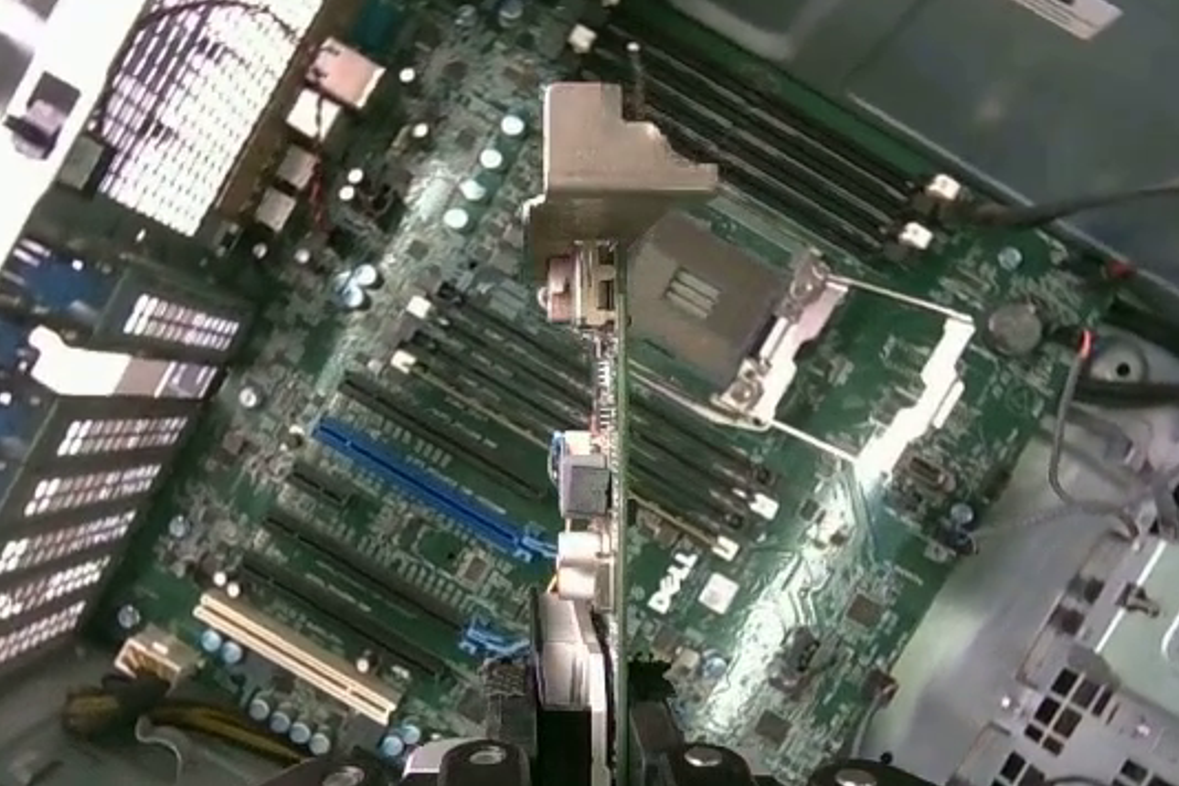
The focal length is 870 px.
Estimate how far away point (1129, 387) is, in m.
0.346
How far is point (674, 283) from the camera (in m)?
0.335
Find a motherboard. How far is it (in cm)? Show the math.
Pixel: (846, 360)
Edge pixels: (227, 247), (933, 597)
Size in pixels = sqrt((933 - 227)^2 + (597 - 247)^2) = 788 px
Physical size: about 30.4 cm
Depth = focal length * physical size / size in pixels = 870 * 30.4 / 788 = 33.6 cm
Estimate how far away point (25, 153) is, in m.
0.190
